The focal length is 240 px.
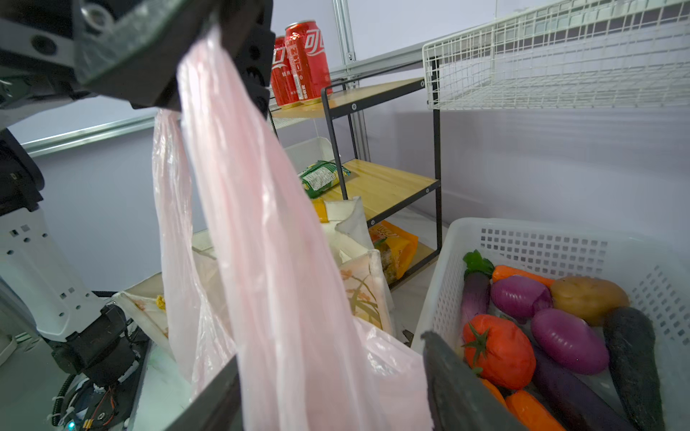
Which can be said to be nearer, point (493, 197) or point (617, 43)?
point (617, 43)

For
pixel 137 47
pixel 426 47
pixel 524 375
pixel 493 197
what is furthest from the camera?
pixel 493 197

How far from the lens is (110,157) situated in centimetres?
60.2

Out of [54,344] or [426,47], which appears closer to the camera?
[426,47]

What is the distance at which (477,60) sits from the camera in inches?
15.53

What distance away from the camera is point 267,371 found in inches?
2.48

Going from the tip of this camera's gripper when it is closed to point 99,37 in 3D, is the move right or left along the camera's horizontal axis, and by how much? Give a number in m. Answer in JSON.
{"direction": "left", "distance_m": 0.066}

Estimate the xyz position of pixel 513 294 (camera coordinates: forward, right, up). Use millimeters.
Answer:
(353, 253, -118)

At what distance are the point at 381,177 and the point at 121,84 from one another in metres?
0.482

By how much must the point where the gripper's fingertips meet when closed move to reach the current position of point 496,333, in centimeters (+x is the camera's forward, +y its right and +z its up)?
(19.7, 18.9, -9.0)

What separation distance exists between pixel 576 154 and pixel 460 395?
466 millimetres

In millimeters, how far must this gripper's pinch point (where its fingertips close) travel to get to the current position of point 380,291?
187

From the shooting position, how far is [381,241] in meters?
0.488

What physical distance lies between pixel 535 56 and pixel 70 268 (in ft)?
2.448

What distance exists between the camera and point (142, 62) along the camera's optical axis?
66 mm

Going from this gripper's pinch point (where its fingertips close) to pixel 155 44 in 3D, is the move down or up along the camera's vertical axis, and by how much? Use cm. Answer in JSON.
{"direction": "up", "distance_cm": 8.9}

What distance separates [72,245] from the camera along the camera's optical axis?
61.9cm

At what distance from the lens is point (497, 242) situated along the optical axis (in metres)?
0.435

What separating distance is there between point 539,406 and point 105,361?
628 mm

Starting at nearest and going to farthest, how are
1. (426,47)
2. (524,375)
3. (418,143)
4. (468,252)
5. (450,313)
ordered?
(524,375) → (426,47) → (450,313) → (468,252) → (418,143)

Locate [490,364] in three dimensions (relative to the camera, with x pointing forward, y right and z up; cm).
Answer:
(28.1, 17.5, -16.9)

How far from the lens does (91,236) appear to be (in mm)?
634

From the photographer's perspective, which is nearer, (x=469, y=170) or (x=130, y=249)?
(x=469, y=170)

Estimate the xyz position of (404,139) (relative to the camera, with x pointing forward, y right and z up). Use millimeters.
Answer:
(700, 186, 188)

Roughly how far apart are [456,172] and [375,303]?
0.419 meters

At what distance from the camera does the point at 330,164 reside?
22.51 inches

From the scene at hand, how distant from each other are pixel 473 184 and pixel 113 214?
91.3 cm
